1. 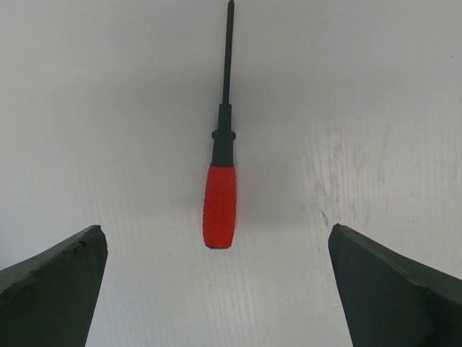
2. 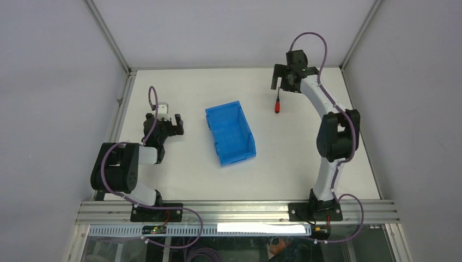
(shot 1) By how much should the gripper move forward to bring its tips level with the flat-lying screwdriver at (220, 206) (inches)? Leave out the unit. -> 2.9
